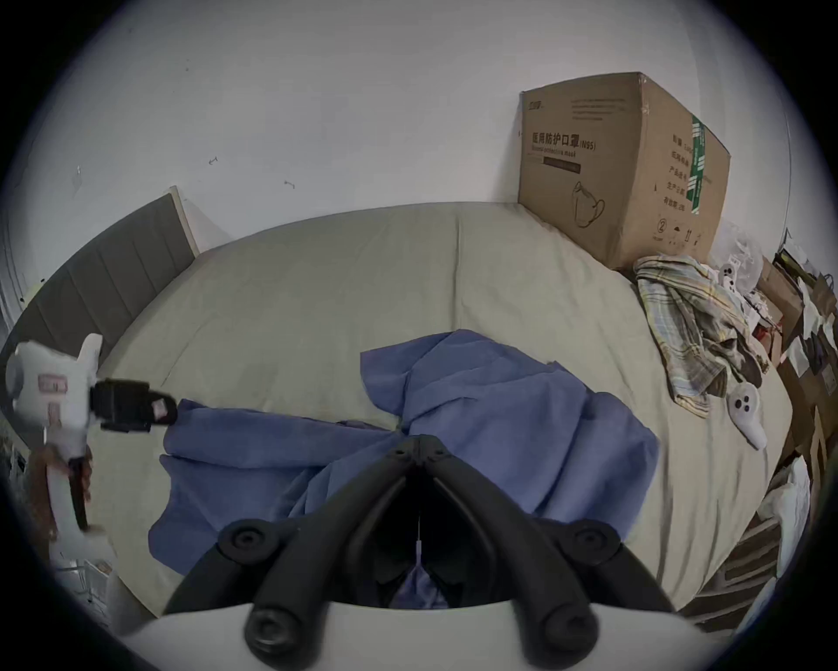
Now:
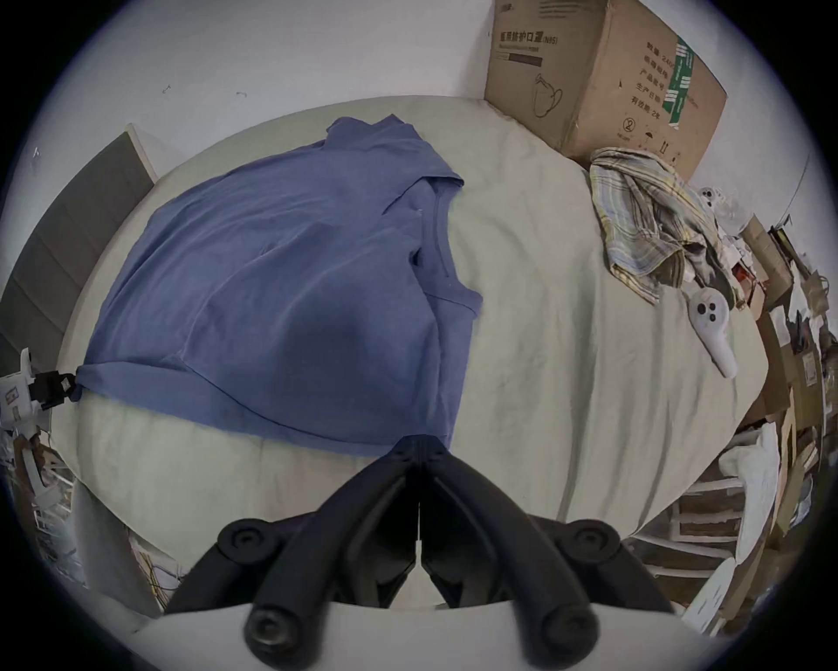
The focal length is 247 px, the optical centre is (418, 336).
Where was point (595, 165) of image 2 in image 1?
[641, 279]
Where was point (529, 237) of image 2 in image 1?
[618, 388]
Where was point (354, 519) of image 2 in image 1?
on the gripper
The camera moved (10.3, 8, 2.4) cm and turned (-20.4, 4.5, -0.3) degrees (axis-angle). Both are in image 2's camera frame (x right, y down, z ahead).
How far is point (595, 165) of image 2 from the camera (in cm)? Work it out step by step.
In image 1: (641, 279)
Lens distortion: too large to triangulate
Depth ≈ 32.2 cm
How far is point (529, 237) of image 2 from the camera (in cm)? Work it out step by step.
In image 1: (618, 388)
Lens distortion: too large to triangulate
Depth ≈ 23.1 cm
